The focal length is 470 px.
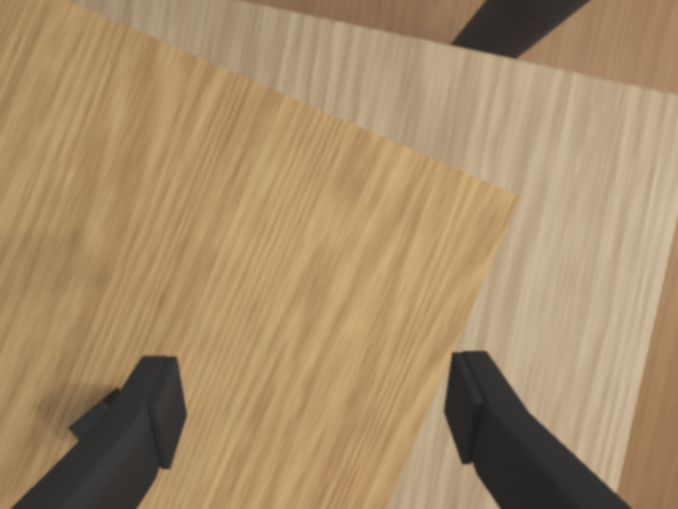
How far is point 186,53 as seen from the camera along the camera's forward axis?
21.7 centimetres

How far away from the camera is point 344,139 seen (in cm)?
22.5

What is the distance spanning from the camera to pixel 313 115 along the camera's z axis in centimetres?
22.3

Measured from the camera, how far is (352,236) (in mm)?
228

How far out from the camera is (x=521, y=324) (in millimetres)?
238

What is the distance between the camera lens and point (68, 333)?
21.9 centimetres

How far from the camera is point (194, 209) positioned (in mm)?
221

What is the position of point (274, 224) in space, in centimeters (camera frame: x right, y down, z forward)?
(-3.1, -1.5, 22.5)

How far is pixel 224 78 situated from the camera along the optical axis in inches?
8.62

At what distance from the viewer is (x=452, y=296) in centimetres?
23.4

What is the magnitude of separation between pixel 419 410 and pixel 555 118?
158mm

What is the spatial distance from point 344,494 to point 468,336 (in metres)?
0.100

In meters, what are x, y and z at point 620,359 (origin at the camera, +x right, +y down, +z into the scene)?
(0.140, 0.052, 0.243)

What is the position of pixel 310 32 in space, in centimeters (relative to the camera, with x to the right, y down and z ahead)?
(-1.4, -10.6, 22.2)

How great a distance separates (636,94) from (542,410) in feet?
0.533
